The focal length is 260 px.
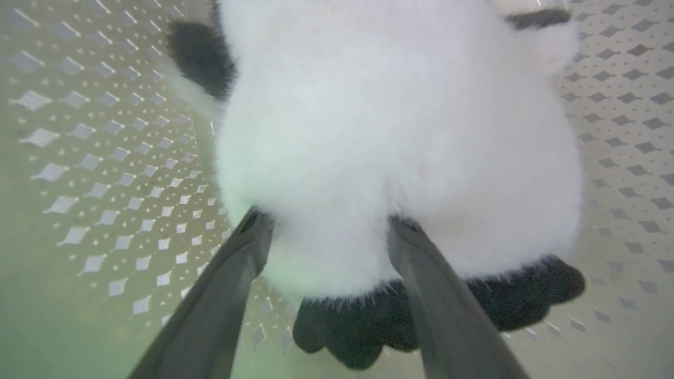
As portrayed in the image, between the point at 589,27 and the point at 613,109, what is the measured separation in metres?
0.055

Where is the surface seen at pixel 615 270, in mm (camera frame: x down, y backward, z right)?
(47, -130, 154)

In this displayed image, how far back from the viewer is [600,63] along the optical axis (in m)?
0.155

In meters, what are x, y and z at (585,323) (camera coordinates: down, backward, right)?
(0.069, -0.119, 0.124)

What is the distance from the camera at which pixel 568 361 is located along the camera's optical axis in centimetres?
10.6

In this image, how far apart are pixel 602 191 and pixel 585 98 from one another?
6.4 cm

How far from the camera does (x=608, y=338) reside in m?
0.109

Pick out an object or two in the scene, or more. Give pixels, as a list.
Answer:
- black paw (526, 299)

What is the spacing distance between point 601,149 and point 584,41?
7.2 centimetres

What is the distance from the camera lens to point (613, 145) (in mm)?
151

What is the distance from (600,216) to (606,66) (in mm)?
95

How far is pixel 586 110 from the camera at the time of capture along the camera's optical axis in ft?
0.542

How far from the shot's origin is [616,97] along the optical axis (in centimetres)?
15.0

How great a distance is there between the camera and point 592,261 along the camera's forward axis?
5.53 inches

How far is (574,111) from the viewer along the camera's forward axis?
171mm
